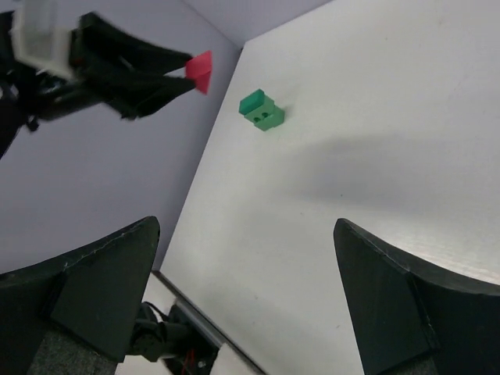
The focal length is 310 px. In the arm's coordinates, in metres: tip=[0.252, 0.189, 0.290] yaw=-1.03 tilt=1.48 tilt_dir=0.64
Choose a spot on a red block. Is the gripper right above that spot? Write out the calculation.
Red block: at (198, 66)
Where the gripper would land: (459, 303)
Error right in the picture ≈ -0.121 m
Error up in the picture ≈ 0.261 m
Picture right, in the arm's axes = (cos(yaw), sin(yaw)) = (cos(-1.03), sin(-1.03)) = (0.515, -0.857)
Picture up, in the arm's axes = (-sin(yaw), cos(yaw)) = (0.857, 0.515)
Move = error right × picture right + error up × picture up = -0.121 × (0.515, -0.857) + 0.261 × (0.857, 0.515) = (0.161, 0.238) m
New position = tip + move = (0.252, 0.189) + (0.161, 0.238) = (0.413, 0.427) m
Distance to move = √(0.161² + 0.238²) = 0.287 m
Lined up (within 0.02 m)? 0.287 ≥ 0.02, so no
